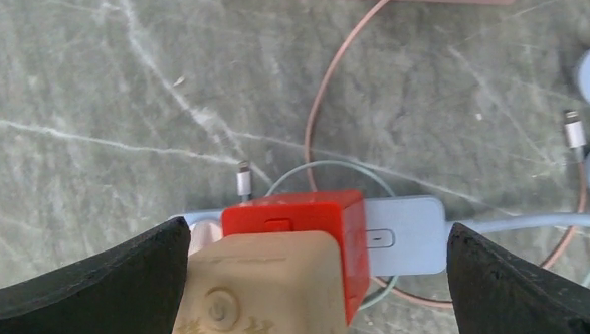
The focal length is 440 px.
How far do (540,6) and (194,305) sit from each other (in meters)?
0.246

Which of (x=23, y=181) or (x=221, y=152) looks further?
(x=23, y=181)

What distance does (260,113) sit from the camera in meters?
0.296

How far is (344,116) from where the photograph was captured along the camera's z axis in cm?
28.0

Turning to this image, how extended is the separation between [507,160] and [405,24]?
0.342 ft

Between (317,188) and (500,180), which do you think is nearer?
(500,180)

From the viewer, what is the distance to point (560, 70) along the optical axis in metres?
0.241

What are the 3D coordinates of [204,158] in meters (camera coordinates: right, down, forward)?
(-0.062, -0.006, 0.309)

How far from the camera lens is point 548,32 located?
242 mm

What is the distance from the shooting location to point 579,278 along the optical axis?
0.790 ft

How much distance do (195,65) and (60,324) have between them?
248 mm

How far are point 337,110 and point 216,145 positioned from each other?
3.46 inches

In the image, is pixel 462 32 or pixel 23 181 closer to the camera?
pixel 462 32

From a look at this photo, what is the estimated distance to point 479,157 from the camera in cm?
25.6

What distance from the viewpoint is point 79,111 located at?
338 millimetres

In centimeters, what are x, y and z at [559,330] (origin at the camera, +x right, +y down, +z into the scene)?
(4.5, 2.8, 6.9)

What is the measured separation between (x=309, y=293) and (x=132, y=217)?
0.223m

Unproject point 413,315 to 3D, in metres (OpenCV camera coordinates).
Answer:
(0.076, 0.095, 0.270)

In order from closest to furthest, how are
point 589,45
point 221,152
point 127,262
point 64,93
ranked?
1. point 127,262
2. point 589,45
3. point 221,152
4. point 64,93

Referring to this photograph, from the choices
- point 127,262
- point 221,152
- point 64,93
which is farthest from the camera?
point 64,93

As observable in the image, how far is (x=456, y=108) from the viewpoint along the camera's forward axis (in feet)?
0.849

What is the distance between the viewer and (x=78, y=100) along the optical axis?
1.107 feet

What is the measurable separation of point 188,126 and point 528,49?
0.225 metres
